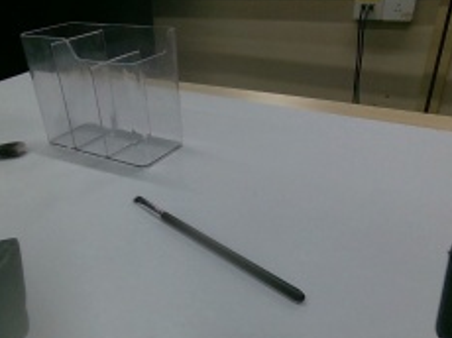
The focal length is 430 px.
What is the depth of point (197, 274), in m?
0.24
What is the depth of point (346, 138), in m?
0.38
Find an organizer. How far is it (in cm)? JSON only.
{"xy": [105, 65], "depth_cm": 32.0}
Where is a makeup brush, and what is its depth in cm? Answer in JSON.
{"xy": [2, 152], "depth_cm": 39.0}
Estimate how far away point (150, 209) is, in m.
0.30
